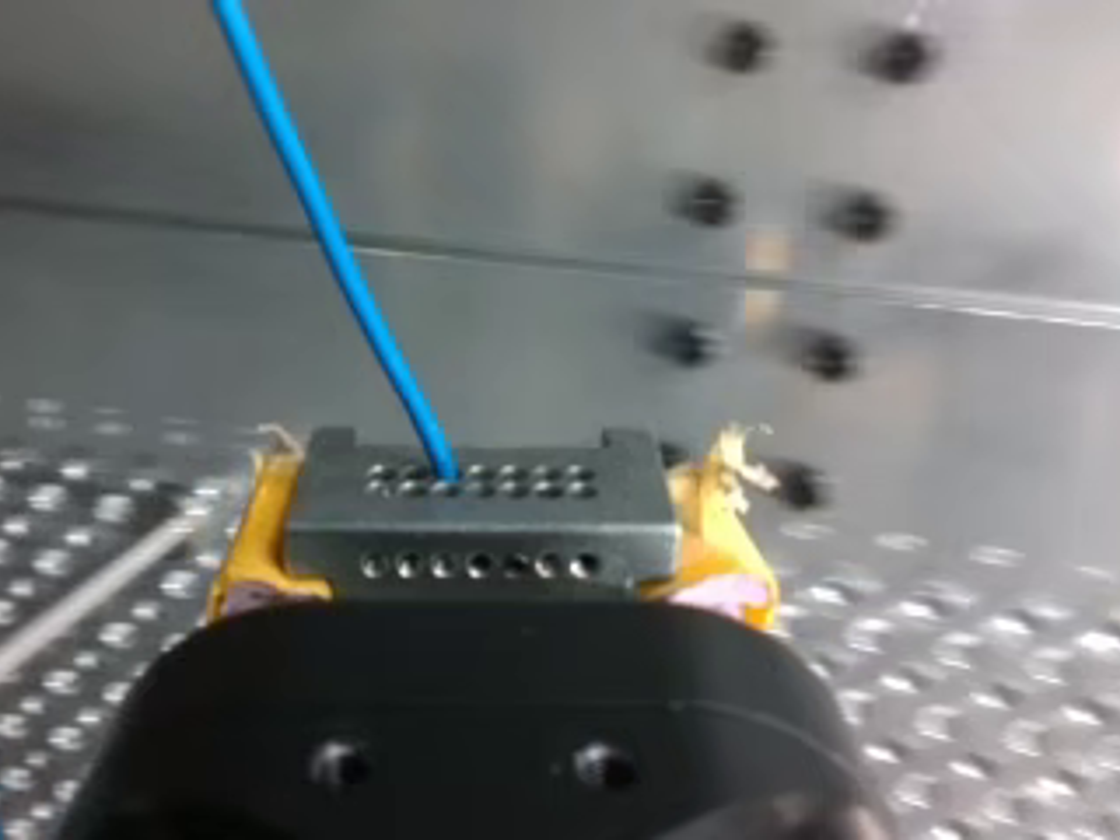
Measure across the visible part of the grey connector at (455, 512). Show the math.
Actual size ≈ 4.2 cm
Edges: (288, 512), (673, 512)
Size in pixels = 673 - 288 = 385 px
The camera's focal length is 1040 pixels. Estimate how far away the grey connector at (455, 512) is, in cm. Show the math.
Distance = focal length * actual size / size in pixels = 1040 * 4.2 / 385 = 11.3 cm
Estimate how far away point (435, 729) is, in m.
0.074
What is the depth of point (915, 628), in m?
0.243
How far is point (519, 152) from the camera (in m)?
0.228
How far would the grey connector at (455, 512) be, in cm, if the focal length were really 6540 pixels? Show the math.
Distance = focal length * actual size / size in pixels = 6540 * 4.2 / 385 = 71.3 cm
